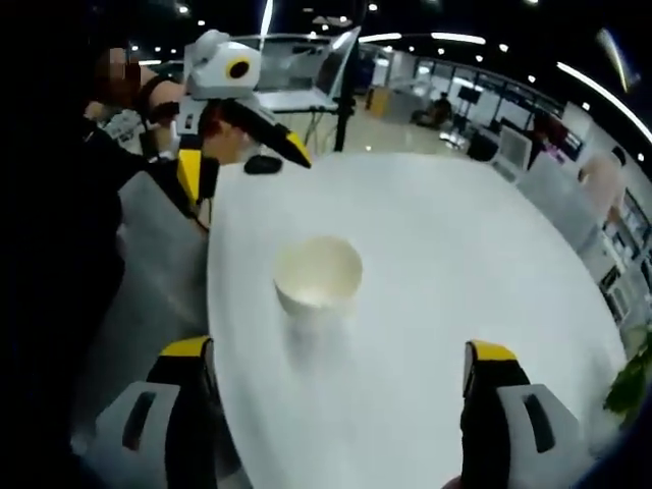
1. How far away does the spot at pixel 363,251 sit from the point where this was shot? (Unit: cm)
Depth: 34.3 centimetres.
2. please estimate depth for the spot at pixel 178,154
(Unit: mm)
It's 133 millimetres away.
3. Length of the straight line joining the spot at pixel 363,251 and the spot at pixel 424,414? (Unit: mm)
They're about 255 millimetres apart.
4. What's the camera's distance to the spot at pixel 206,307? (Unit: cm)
Approximately 27.0 centimetres.
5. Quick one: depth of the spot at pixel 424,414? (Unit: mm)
Estimated at 178 millimetres.
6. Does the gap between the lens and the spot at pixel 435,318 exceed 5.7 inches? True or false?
True.
